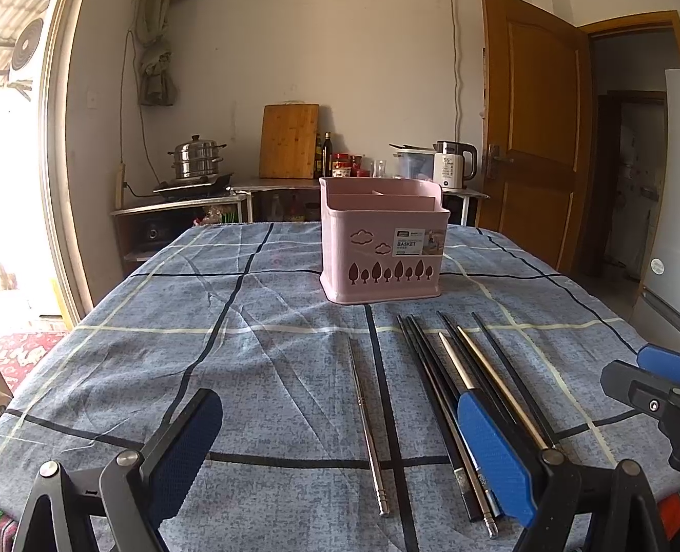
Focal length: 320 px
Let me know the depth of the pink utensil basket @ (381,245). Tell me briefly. 1.2 ft.
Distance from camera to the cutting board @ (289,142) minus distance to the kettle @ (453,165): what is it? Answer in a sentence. My estimate is 1.0 ft.
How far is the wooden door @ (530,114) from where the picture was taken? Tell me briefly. Looks like 4.2 ft.
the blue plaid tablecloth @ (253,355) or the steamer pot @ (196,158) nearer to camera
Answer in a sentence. The blue plaid tablecloth is the nearer one.
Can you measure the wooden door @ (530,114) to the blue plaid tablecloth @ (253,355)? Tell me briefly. approx 5.8 ft
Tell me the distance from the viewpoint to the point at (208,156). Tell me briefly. 4.6 ft, roughly.
